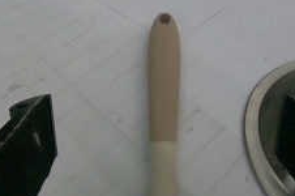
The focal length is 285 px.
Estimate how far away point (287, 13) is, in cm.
24.5
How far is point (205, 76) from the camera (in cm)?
20.4
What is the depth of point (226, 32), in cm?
23.3
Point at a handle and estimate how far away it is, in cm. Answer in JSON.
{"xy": [163, 93], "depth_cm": 17.7}
